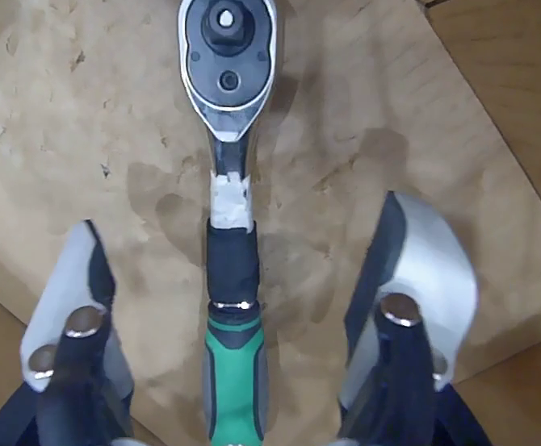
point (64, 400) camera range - 7.1 cm
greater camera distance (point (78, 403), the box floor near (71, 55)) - the box floor near (71, 55)
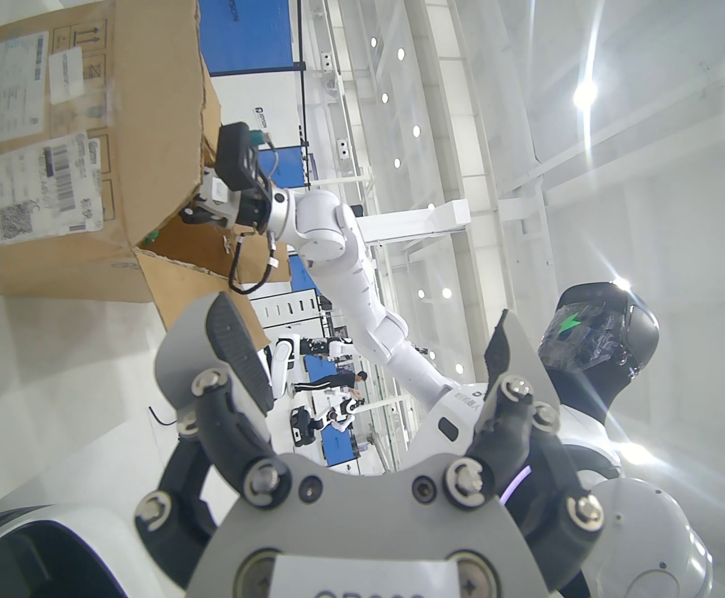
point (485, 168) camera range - 505.9 cm
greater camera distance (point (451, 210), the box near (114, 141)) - point (451, 210)
